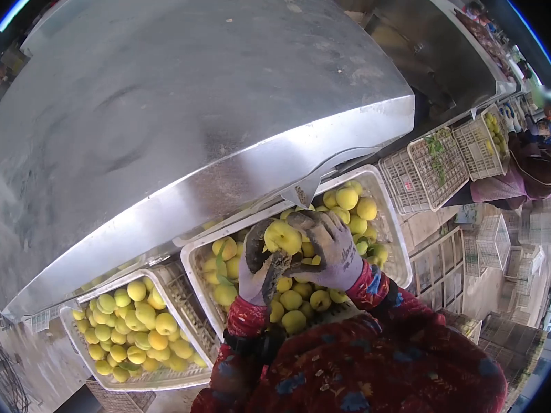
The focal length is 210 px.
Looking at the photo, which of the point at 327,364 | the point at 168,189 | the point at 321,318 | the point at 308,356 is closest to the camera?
the point at 168,189

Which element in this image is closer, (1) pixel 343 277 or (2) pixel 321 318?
(1) pixel 343 277

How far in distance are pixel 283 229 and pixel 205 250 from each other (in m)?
0.38

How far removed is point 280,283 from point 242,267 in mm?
281

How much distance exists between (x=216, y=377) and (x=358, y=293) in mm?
291

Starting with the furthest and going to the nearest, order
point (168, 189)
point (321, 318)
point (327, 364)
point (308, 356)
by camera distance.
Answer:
point (321, 318) > point (308, 356) > point (327, 364) > point (168, 189)

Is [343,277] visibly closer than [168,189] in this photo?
No

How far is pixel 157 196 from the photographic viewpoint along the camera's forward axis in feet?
0.48

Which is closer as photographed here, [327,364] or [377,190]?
[327,364]

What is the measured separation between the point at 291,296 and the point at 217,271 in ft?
0.72

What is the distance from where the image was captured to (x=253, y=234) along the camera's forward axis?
327 millimetres

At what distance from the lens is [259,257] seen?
12.96 inches

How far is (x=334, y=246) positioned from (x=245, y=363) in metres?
0.26

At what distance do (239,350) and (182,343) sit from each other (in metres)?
0.33

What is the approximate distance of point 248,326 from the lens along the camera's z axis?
294 millimetres

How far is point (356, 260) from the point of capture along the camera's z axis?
29.5cm

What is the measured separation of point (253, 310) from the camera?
297 millimetres

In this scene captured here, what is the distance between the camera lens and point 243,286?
0.30 metres

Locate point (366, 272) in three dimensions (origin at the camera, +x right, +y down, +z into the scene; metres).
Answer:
(0.142, 0.101, 0.297)

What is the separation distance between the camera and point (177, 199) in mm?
155

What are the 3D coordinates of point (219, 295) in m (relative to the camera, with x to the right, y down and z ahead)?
(-0.132, 0.213, 0.463)

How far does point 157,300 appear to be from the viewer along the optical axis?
0.45m

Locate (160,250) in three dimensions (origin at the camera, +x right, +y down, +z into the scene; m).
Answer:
(-0.311, 0.117, 0.506)
